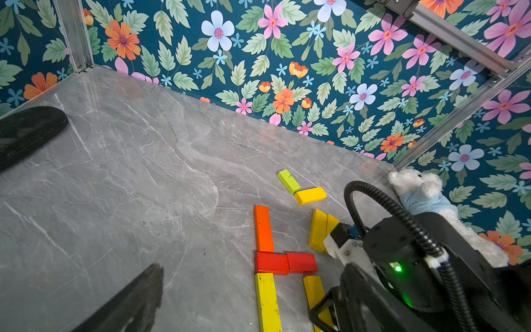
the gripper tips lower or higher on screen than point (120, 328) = higher
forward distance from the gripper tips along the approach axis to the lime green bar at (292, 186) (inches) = 13.2
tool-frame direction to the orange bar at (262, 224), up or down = down
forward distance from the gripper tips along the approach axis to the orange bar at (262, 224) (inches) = 8.5
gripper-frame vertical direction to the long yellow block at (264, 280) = down
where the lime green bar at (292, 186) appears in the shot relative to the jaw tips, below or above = above
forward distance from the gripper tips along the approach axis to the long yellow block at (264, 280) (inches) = 5.0
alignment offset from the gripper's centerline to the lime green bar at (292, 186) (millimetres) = 89 to the right; 163 down
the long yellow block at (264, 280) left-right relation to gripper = right
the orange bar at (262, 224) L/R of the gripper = right
